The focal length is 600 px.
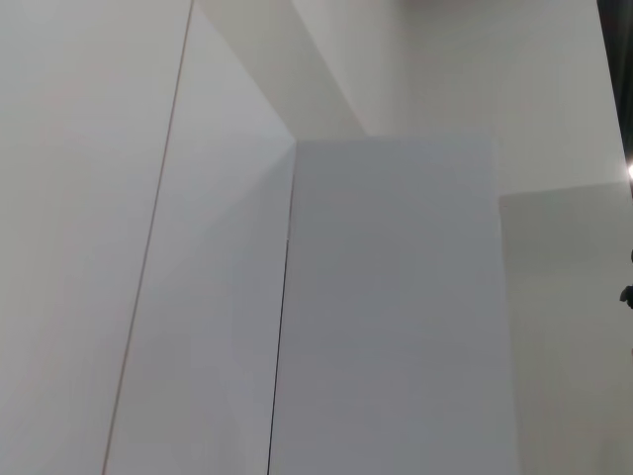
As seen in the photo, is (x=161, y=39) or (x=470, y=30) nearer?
(x=161, y=39)

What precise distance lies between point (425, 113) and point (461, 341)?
168.6cm

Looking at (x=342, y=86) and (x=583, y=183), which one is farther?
(x=583, y=183)

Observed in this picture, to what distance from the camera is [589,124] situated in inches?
86.22

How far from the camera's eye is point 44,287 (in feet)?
1.904

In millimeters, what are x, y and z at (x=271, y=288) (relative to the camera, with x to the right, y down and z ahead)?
(-68, 86, 1069)

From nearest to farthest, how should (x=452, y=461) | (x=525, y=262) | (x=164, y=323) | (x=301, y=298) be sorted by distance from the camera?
(x=164, y=323) → (x=452, y=461) → (x=301, y=298) → (x=525, y=262)

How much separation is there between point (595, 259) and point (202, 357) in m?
1.603

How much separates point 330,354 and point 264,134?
0.420 meters

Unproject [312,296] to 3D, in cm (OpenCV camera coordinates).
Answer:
(0.4, 10.3, 110.1)

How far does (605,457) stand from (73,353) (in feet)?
5.406

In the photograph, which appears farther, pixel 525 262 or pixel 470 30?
pixel 470 30

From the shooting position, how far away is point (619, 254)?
197.7cm

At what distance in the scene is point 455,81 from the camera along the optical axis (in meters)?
2.515

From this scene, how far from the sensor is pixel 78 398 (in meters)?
0.606

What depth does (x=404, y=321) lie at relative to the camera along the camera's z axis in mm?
1039

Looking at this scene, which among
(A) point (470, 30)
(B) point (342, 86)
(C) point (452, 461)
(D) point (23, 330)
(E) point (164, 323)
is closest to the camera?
(D) point (23, 330)

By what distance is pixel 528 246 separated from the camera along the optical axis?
211.8 cm

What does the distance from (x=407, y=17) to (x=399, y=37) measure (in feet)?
0.890

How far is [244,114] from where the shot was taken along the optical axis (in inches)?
41.29

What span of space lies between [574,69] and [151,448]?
85.81 inches

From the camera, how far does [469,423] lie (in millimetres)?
942

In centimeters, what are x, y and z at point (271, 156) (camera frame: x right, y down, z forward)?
(-7.2, -15.7, 113.4)
